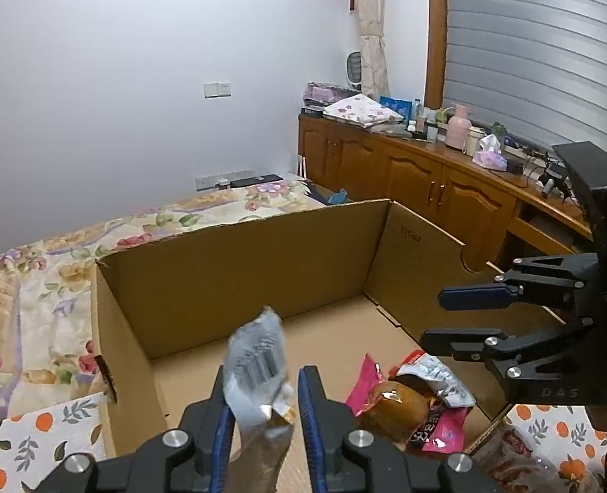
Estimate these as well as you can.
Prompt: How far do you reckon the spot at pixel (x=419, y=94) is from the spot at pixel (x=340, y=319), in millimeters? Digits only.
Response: 1903

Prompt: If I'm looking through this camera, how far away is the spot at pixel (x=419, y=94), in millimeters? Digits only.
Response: 1801

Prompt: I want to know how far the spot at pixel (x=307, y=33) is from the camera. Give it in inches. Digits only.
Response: 75.7

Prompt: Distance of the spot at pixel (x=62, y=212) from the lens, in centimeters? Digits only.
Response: 154.6

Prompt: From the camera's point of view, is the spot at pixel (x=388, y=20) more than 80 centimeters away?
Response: yes

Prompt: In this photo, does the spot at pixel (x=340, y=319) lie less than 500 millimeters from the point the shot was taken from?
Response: yes

